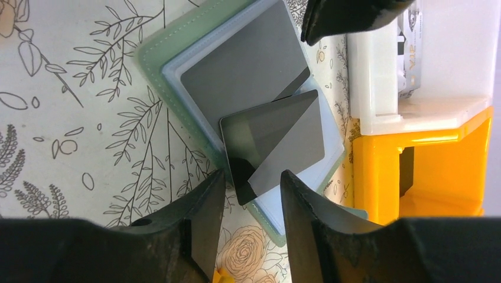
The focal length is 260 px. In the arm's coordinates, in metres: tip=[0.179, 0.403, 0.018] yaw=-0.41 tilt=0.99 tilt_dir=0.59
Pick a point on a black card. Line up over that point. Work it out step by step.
Black card: at (266, 138)
Spot straight below the gripper: (246, 174)
Gap right in the image ≈ 0.015 m
Gap up in the image ≈ 0.021 m
Image right, in the arm's axes = (cos(yaw), sin(yaw)) = (cos(-0.41), sin(-0.41)) = (0.917, -0.399)
Image up, in the arm's axes = (-sin(yaw), cos(yaw)) = (0.399, 0.917)
Move = gap right * image right + gap up * image up = 0.015 * (0.917, -0.399) + 0.021 * (0.399, 0.917) = (0.022, 0.013) m
New position = tip + move = (0.179, 0.403) + (0.022, 0.013) = (0.201, 0.416) m
Distance to move = sqrt(0.022^2 + 0.013^2) = 0.026 m
Lined up before the move (within 0.02 m)? 0.026 >= 0.02, so no
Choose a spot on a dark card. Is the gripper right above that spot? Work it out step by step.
Dark card: at (236, 73)
Spot straight below the gripper: (246, 174)
Gap right in the image ≈ -0.007 m
Gap up in the image ≈ 0.058 m
Image right, in the arm's axes = (cos(yaw), sin(yaw)) = (cos(-0.41), sin(-0.41)) = (0.917, -0.399)
Image up, in the arm's axes = (-sin(yaw), cos(yaw)) = (0.399, 0.917)
Move = gap right * image right + gap up * image up = -0.007 * (0.917, -0.399) + 0.058 * (0.399, 0.917) = (0.017, 0.056) m
New position = tip + move = (0.179, 0.403) + (0.017, 0.056) = (0.196, 0.459) m
Distance to move = sqrt(0.017^2 + 0.056^2) = 0.059 m
Lined up (within 0.02 m)? 0.059 >= 0.02, so no
